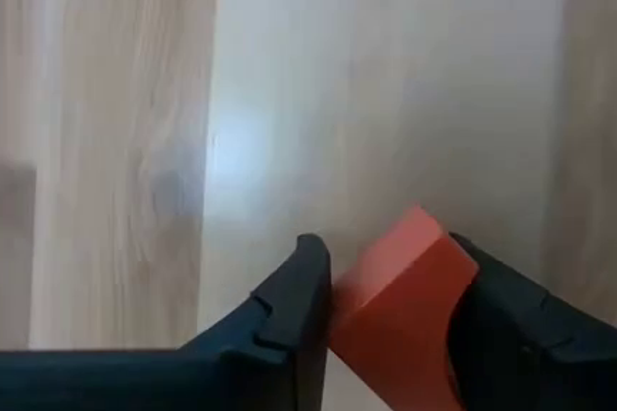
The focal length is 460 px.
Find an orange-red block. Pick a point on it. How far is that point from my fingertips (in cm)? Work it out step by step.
Where the fingertips would meet: pixel (381, 261), depth ≈ 11.0 cm
Orange-red block: pixel (399, 290), depth ≈ 8.1 cm
Forward = object depth - fingertip depth = 8.1 - 11.0 = -2.9 cm
Right of the fingertips ≈ 0.0 cm
Down from the fingertips ≈ 0.0 cm
Distance = √(forward² + right² + down²) = √((-2.9)² + 0.0² + 0.0²) = 2.9 cm
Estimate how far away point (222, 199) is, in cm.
11.9
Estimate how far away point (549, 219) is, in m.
0.12
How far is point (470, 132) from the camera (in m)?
0.12
